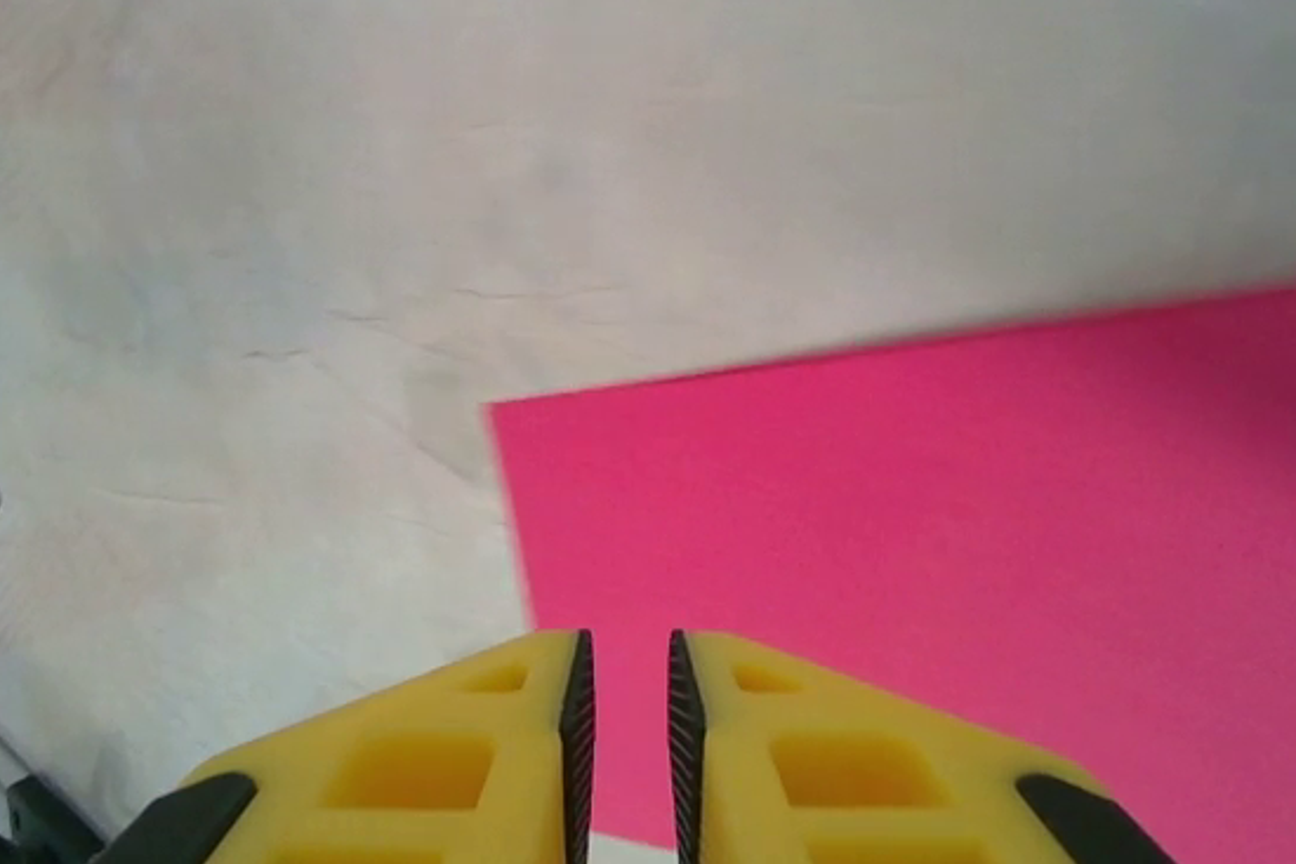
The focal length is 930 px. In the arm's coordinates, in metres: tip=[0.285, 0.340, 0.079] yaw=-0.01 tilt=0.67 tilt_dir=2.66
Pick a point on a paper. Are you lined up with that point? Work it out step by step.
Paper: pixel (983, 516)
Where the gripper would land if lowered vertically: (881, 486)
Error right in the picture ~ 0.016 m
Error up in the picture ~ -0.002 m
Picture right, in the arm's axes = (cos(yaw), sin(yaw)) = (cos(-0.01), sin(-0.01)) = (1.000, -0.010)
Picture up, in the arm's axes = (-sin(yaw), cos(yaw)) = (0.010, 1.000)
Move = error right * picture right + error up * picture up = 0.016 * (1.000, -0.010) + (-0.002) * (0.010, 1.000) = (0.016, -0.002) m
Target = tip + move = (0.285, 0.340) + (0.016, -0.002) = (0.301, 0.338) m
Length of the move = sqrt(0.016**2 + (-0.002)**2) = 0.016 m
Lined up (within 0.02 m)? 0.016 < 0.02, so yes
